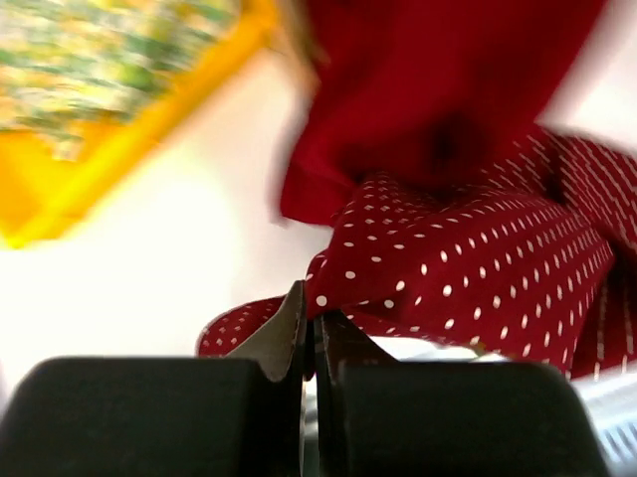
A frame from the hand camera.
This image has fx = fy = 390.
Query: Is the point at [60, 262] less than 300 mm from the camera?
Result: nope
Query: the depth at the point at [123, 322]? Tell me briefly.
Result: I'd say 430 mm.
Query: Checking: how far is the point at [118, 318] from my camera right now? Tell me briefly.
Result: 431 mm.
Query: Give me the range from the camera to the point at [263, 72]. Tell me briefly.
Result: I'd estimate 427 mm.
